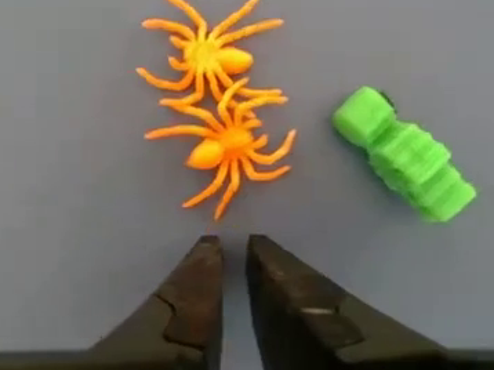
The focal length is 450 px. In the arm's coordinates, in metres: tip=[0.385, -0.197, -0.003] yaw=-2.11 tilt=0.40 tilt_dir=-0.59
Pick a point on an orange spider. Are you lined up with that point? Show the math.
Orange spider: pixel (228, 147)
Spot straight below the gripper: (230, 260)
Gap right in the image ≈ -0.001 m
Gap up in the image ≈ 0.027 m
Image right, in the arm's axes = (cos(yaw), sin(yaw)) = (cos(-2.11), sin(-2.11)) = (-0.513, -0.858)
Image up, in the arm's axes = (-sin(yaw), cos(yaw)) = (0.858, -0.513)
Move = gap right × image right + gap up × image up = -0.001 × (-0.513, -0.858) + 0.027 × (0.858, -0.513) = (0.024, -0.013) m
Goal = tip + move = (0.385, -0.197) + (0.024, -0.013) = (0.409, -0.210) m
Distance to move = √(0.024² + (-0.013)²) = 0.027 m
Lined up (within 0.02 m)? 0.027 ≥ 0.02, so no
